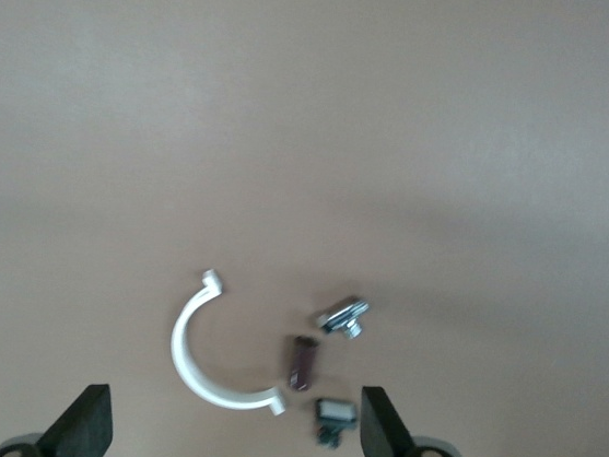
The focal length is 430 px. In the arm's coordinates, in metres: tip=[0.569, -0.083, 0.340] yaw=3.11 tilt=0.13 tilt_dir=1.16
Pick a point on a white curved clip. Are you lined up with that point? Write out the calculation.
White curved clip: pixel (221, 397)
Going straight down, the gripper lands at: (267, 242)
Error right in the image ≈ -0.061 m
Error up in the image ≈ -0.196 m
Image right, in the arm's axes = (cos(yaw), sin(yaw)) = (cos(3.11), sin(3.11)) = (-1.000, 0.032)
Image up, in the arm's axes = (-sin(yaw), cos(yaw)) = (-0.032, -1.000)
Move = error right × image right + error up × image up = -0.061 × (-1.000, 0.032) + (-0.196) × (-0.032, -1.000) = (0.067, 0.194) m
New position = tip + move = (0.569, -0.083) + (0.067, 0.194) = (0.636, 0.111) m
Length of the move = √(0.067² + 0.194²) = 0.205 m
Lined up (within 0.02 m)? 0.205 ≥ 0.02, so no
